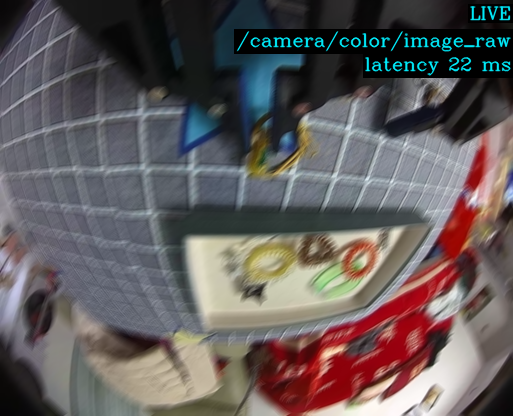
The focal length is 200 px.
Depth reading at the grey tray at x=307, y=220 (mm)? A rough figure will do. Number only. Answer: 163
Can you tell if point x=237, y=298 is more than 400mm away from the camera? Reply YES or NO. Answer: NO
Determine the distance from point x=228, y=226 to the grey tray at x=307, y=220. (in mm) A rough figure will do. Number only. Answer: 67
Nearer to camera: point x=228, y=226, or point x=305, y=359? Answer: point x=228, y=226
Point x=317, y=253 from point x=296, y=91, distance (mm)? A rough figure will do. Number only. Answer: 183
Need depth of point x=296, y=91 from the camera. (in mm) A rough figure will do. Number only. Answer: 74
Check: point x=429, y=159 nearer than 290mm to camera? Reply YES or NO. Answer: YES
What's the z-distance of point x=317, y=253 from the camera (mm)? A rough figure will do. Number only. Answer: 213
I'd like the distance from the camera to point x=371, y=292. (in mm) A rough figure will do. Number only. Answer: 289
